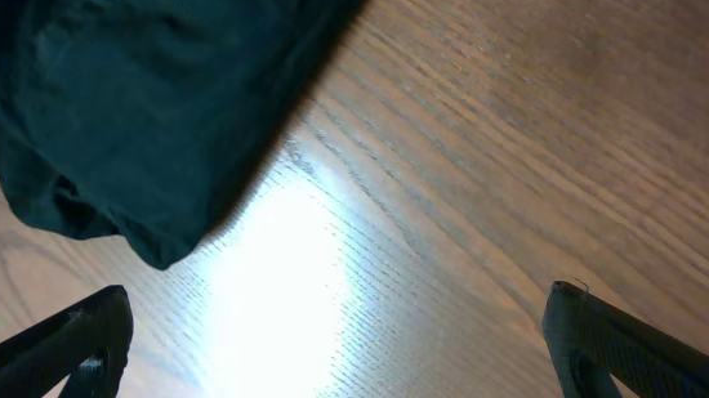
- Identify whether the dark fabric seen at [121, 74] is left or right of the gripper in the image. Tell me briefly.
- From what I can see, left.
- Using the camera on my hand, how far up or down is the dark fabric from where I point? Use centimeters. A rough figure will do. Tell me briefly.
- A correction of 2 cm up.
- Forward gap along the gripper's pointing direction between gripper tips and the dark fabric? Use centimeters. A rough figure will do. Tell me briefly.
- Around 16 cm to go.
